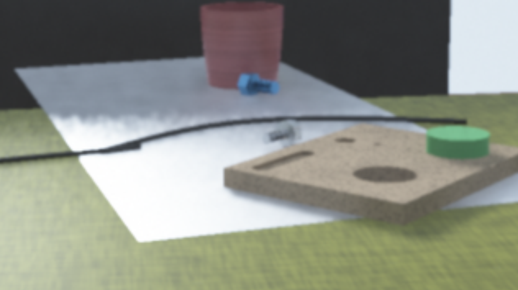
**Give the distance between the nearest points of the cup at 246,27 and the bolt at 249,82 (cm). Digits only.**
1.2

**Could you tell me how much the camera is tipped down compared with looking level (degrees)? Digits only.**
14

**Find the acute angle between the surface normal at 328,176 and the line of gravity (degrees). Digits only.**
0

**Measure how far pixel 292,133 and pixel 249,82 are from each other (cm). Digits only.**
19.7

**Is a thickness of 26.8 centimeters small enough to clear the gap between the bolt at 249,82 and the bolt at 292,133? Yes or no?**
No

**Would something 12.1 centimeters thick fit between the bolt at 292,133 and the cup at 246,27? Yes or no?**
Yes

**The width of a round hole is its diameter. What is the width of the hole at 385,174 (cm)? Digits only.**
4.0

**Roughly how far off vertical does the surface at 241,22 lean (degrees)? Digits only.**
2

